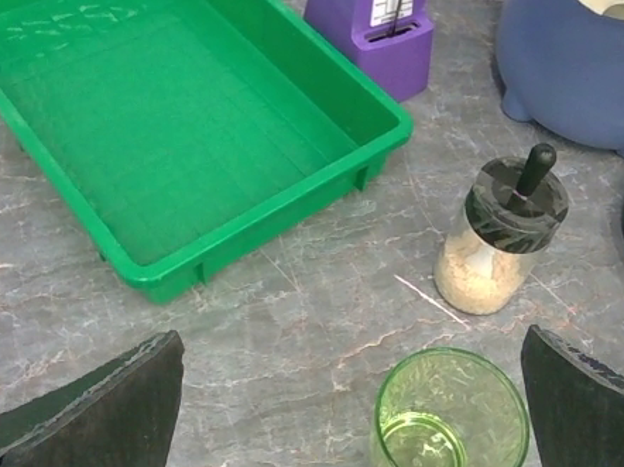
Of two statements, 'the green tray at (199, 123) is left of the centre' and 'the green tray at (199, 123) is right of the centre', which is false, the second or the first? the second
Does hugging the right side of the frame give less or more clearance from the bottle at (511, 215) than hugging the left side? less
